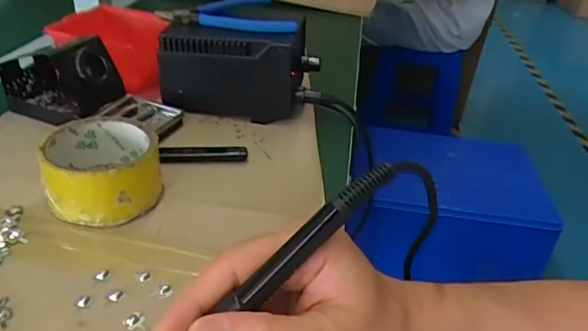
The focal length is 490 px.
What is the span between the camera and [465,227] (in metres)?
1.24

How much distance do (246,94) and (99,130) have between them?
0.500 feet

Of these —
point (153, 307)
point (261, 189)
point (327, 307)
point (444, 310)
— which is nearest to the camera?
point (327, 307)

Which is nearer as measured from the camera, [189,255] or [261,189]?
[189,255]

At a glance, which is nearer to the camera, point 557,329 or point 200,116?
point 557,329

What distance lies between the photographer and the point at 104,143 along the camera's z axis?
0.41m

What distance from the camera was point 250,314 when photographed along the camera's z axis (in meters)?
0.21

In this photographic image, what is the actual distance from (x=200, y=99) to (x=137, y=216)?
17.6cm

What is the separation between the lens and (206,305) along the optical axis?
222 millimetres

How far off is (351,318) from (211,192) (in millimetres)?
215

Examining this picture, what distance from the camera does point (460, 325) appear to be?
27.2cm

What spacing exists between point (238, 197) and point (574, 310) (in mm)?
251

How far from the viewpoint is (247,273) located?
0.23m

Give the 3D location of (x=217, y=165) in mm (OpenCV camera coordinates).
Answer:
(-69, 0, 442)

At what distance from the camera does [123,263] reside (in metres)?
0.33

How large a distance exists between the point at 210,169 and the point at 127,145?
0.241 ft

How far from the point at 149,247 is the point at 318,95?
0.25 m

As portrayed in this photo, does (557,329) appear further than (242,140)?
No

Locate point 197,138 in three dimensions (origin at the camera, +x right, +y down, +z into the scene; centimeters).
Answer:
(-9.9, -2.8, 50.4)

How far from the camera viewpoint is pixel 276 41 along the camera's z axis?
1.569 feet

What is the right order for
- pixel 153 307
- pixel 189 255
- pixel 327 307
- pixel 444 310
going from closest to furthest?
pixel 327 307 < pixel 444 310 < pixel 153 307 < pixel 189 255

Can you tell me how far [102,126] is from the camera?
15.91 inches

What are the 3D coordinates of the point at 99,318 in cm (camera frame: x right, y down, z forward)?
(-11.7, 9.2, 29.3)
